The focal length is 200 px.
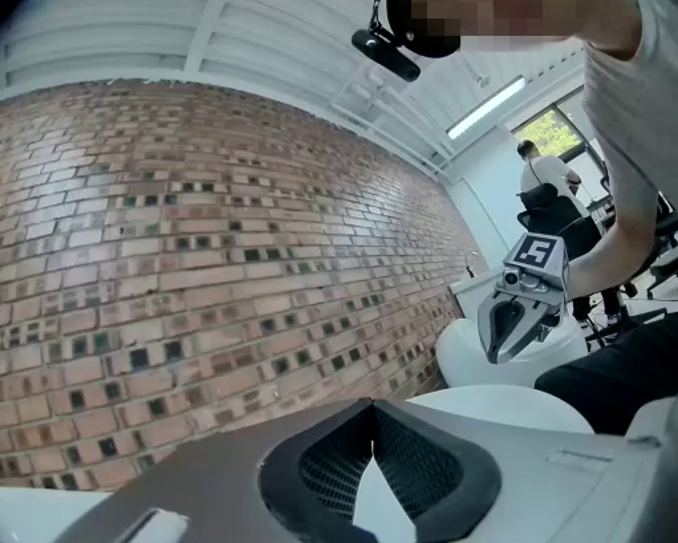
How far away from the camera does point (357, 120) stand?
1.695m

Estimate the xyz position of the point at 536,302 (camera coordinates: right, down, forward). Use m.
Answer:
(0.251, 0.033, 0.184)

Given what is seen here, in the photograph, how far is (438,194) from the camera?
2.434 meters

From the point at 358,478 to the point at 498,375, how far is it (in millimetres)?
798

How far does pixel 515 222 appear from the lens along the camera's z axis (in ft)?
7.024

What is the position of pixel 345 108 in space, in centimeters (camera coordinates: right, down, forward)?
(3.0, -156.7, 166.6)

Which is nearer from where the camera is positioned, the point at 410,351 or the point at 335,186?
the point at 410,351

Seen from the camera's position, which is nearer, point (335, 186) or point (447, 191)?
point (335, 186)

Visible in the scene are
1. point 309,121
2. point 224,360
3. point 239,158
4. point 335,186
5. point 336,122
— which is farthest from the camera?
point 336,122

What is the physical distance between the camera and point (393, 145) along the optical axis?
6.700ft

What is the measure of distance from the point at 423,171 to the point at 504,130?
149.7 centimetres

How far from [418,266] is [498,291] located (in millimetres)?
1031

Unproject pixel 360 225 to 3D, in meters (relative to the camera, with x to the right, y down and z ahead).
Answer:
(0.111, -0.250, 1.062)

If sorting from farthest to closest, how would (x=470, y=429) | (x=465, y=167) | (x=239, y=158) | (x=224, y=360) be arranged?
(x=465, y=167), (x=239, y=158), (x=224, y=360), (x=470, y=429)

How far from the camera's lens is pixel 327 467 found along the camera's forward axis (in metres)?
0.058

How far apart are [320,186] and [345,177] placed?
280mm

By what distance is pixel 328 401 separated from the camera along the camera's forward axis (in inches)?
21.67

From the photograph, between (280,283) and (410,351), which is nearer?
(280,283)

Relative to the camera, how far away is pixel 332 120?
159.5cm

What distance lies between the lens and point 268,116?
109.1 centimetres

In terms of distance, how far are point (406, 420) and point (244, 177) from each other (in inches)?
37.25

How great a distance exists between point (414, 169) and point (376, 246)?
1.901 meters

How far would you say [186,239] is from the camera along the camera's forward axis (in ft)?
1.800
